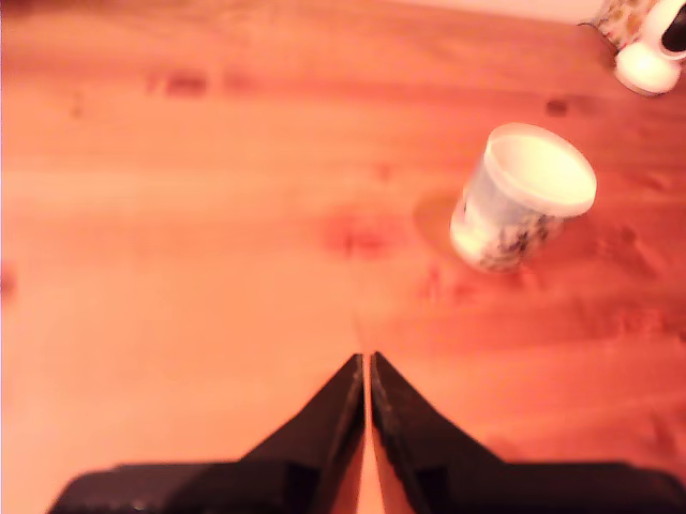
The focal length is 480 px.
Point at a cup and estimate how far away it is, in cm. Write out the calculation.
Location: (508, 200)
Edges: (471, 180), (561, 221)
Apparent size = sqrt((561 - 471)^2 + (221 - 180)^2) = 99 px
Actual size ≈ 6.8 cm
Depth = focal length * actual size / apparent size = 480 * 6.8 / 99 = 33.0 cm
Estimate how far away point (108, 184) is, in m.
0.346
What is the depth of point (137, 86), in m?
0.418
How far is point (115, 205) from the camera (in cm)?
33.7
